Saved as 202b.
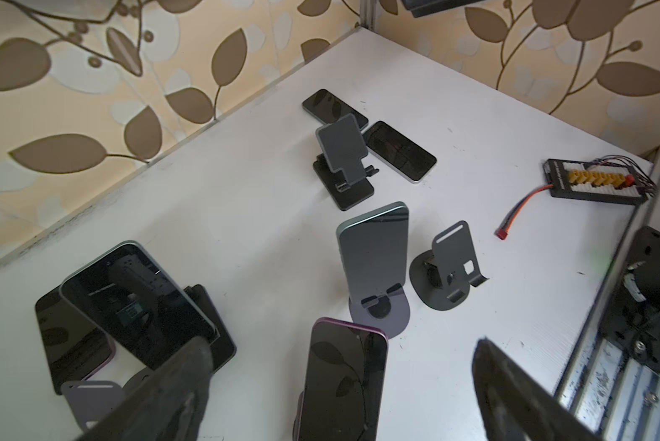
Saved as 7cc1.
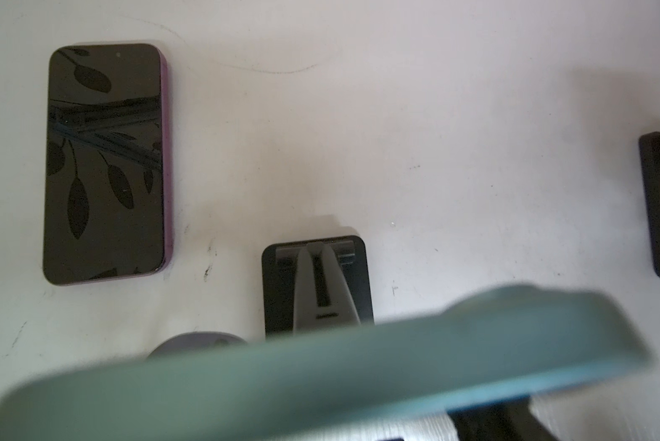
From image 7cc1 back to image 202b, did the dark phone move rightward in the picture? yes
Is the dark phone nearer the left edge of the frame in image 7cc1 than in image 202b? yes
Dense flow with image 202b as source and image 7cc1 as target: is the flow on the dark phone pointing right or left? left
